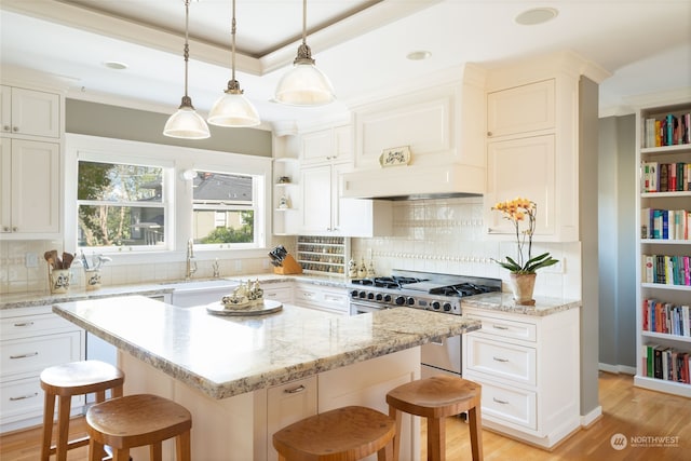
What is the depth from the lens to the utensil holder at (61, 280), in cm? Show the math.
Opposite edges: (59, 269), (59, 293)
Physical span across the view ≈ 19.0 cm
Span in pixels = 293 - 269 = 24 px
Focal length ≈ 460 px
Distance = focal length * physical span / span in pixels = 460 * 19.0 / 24 = 364.2 cm
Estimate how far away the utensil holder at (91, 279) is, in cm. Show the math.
Opposite edges: (92, 268), (92, 290)
Physical span across the view ≈ 18.3 cm
Span in pixels = 290 - 268 = 22 px
Distance = focal length * physical span / span in pixels = 460 * 18.3 / 22 = 382.6 cm
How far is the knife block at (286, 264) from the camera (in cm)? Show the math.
Opposite edges: (273, 269), (302, 269)
Physical span across the view ≈ 32.6 cm
Span in pixels = 302 - 273 = 29 px
Distance = focal length * physical span / span in pixels = 460 * 32.6 / 29 = 517.1 cm
